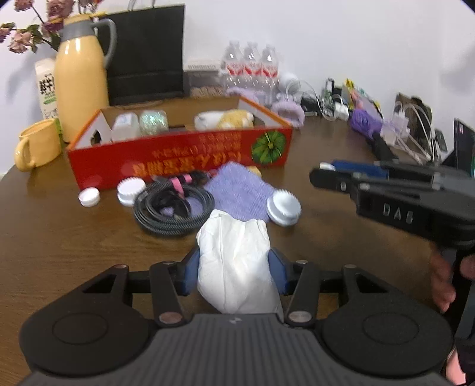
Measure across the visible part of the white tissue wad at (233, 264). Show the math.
Real size ≈ 4.3 cm
Edges: (199, 265), (268, 264)
Size in the image = √((268 − 199)² + (265 − 264)²) = 69 px
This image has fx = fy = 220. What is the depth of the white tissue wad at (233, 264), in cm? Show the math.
Distance = focal length × real size ÷ size in the image = 220 × 4.3 ÷ 69 = 13.7 cm
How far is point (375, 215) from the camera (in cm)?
11.9
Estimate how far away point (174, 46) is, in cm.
47.5
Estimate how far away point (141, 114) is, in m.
0.426
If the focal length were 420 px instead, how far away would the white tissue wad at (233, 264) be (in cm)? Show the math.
Distance = focal length × real size ÷ size in the image = 420 × 4.3 ÷ 69 = 26.2 cm
